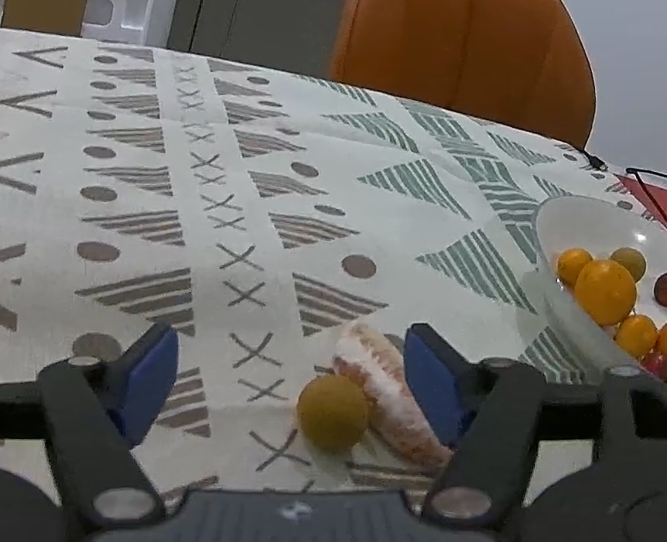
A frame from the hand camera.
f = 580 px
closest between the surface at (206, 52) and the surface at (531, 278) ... the surface at (531, 278)
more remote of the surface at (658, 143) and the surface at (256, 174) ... the surface at (658, 143)
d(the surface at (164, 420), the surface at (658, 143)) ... 1157 mm
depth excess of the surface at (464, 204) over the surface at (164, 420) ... 199 mm
